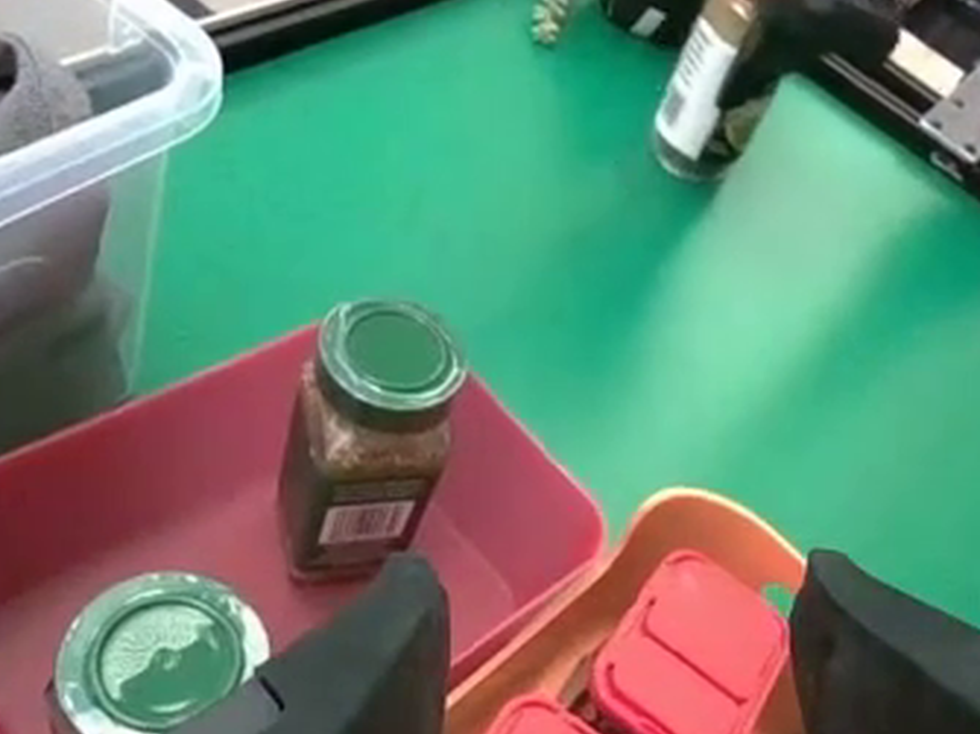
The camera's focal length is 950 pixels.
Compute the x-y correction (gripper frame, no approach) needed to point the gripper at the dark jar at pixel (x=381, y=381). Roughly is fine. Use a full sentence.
It's 5 cm left and 2 cm down in the gripper's frame.
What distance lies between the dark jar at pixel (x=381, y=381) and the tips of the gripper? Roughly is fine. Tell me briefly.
That's about 18 cm.
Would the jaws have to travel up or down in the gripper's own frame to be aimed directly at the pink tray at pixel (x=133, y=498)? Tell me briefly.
Move the gripper down.
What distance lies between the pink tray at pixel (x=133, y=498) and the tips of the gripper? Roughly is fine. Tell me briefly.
That's about 25 cm.
